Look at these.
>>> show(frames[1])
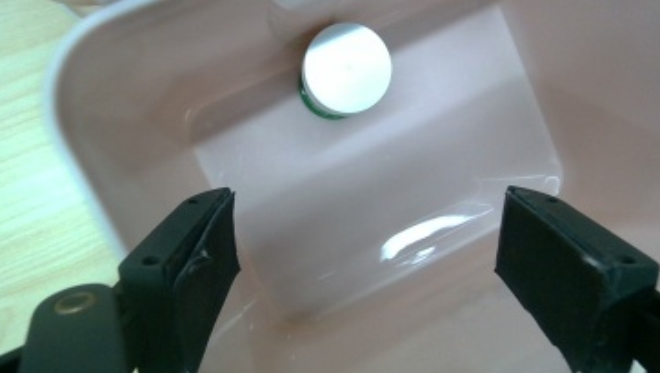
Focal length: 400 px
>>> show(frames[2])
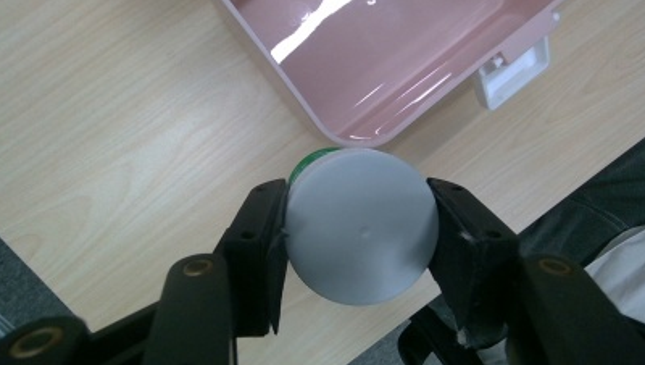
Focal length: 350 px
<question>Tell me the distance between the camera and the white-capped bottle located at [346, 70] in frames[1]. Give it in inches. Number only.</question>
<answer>7.0</answer>
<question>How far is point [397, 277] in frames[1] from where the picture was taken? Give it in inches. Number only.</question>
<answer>9.7</answer>
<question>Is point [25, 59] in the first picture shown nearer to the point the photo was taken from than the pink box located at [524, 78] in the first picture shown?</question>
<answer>yes</answer>
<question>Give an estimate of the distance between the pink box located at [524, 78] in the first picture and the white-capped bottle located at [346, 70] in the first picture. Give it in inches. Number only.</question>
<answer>5.3</answer>
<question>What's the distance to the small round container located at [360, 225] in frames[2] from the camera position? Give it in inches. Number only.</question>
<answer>3.6</answer>
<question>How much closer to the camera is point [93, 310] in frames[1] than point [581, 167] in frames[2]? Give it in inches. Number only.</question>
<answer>10.4</answer>
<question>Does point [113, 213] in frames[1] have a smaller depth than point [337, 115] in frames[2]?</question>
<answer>yes</answer>
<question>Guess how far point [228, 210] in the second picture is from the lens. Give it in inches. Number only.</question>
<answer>11.4</answer>
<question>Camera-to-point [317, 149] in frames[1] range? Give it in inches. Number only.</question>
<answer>9.2</answer>
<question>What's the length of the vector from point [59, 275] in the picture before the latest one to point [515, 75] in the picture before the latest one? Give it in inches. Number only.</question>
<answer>11.6</answer>
